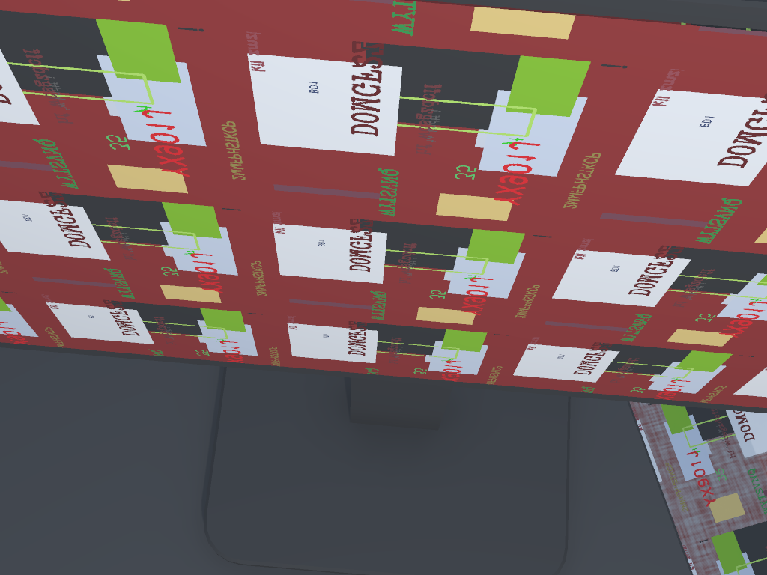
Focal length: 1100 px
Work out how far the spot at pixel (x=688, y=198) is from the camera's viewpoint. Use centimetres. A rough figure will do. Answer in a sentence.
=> The spot at pixel (x=688, y=198) sits about 34 cm away.
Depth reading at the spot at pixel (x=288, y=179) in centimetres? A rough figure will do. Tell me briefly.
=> Close to 35 cm.
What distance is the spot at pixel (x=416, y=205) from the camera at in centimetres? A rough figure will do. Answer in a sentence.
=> Its depth is about 36 cm.
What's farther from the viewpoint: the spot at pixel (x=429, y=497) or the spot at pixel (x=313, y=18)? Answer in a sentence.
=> It would be the spot at pixel (x=429, y=497).
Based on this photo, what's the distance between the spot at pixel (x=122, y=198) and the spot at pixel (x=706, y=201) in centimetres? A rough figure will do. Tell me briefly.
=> Around 19 cm.
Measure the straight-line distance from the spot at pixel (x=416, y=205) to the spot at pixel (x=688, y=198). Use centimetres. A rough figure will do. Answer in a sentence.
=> My estimate is 9 cm.
